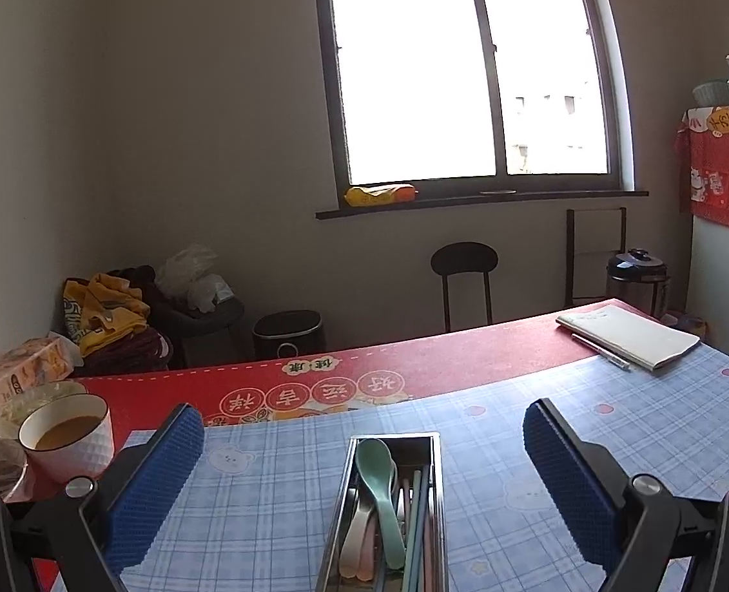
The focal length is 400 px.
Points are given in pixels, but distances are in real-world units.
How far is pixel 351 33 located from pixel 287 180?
2.221ft

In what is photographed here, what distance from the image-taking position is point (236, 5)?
44.35 inches

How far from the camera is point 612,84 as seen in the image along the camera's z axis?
149.6cm

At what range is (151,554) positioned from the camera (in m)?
0.291

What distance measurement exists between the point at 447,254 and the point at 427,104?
2.058 ft

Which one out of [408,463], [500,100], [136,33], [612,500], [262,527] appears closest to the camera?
[612,500]

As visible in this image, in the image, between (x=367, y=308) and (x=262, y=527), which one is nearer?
(x=262, y=527)

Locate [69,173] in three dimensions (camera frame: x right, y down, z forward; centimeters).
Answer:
(-92.3, -38.0, 94.9)

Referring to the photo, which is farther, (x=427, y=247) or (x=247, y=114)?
(x=427, y=247)

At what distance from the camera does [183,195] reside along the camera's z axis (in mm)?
1272

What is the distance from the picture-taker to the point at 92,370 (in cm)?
74.1

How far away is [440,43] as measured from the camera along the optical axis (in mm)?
1393

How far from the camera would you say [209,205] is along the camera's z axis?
129.8 centimetres

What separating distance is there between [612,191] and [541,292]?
59.7 cm

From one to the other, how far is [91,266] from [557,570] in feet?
4.503

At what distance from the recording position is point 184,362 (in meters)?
1.119

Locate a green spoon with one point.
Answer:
(380,484)

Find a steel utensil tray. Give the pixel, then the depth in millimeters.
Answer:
(395,443), 412 millimeters

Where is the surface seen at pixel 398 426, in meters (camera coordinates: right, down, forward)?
(0.044, 0.169, 0.495)
